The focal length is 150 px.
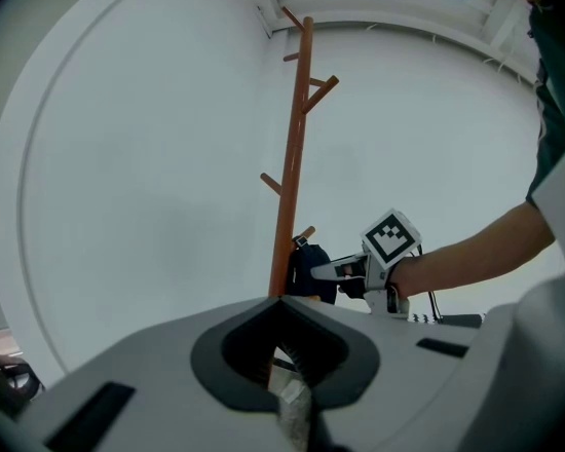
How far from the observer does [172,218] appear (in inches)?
18.69

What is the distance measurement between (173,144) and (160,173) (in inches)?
4.49

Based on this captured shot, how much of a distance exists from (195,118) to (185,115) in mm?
48

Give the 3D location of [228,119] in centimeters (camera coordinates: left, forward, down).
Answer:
(26.2, 64.3, -52.3)

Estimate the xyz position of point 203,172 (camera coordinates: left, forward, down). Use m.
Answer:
(0.325, 0.577, -0.224)

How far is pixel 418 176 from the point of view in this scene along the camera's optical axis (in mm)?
629

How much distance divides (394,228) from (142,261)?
643mm

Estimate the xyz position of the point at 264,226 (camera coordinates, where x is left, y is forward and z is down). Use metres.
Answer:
(0.099, 0.848, 0.003)

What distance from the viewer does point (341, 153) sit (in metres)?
0.740

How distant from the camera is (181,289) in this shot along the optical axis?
528 mm

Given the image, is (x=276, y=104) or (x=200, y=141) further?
(x=276, y=104)

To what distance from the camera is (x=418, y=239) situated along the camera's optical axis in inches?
6.71

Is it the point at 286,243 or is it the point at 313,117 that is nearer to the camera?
the point at 286,243

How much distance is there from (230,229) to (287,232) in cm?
57.1

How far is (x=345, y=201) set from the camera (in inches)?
29.29

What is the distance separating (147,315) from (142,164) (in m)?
0.507

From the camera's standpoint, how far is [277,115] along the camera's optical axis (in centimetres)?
79.7

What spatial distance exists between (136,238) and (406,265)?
2.133 feet

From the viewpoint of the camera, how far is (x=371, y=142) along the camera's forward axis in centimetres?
69.3

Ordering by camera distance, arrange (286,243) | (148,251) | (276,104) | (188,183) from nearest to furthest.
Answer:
(286,243)
(148,251)
(188,183)
(276,104)

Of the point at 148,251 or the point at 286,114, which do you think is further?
the point at 286,114

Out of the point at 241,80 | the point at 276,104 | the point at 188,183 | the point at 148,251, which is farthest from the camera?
the point at 276,104

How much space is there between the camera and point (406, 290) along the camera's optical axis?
0.193 meters
